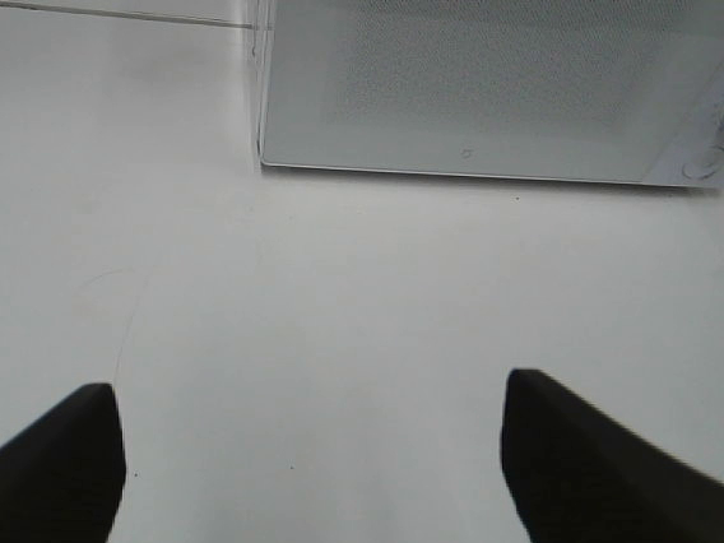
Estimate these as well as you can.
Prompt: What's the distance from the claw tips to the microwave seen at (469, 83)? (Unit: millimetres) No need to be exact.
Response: 411

